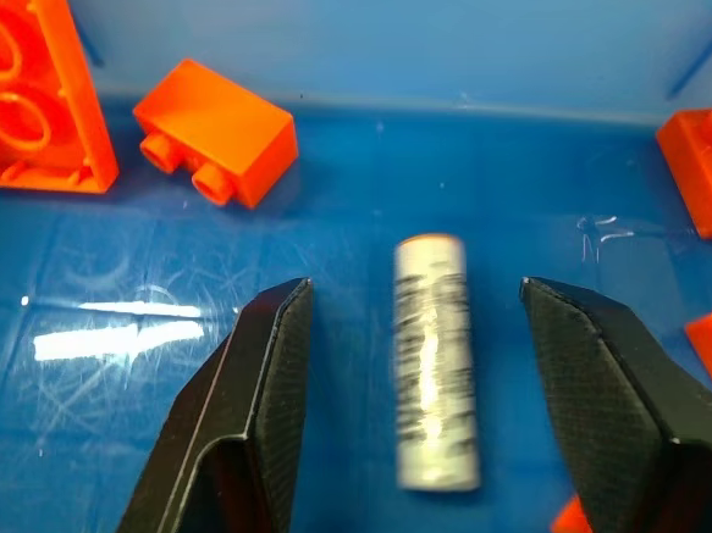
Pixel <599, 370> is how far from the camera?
7.2 cm
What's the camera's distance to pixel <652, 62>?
11.7 cm
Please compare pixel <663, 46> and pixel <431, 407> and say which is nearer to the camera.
pixel <431, 407>
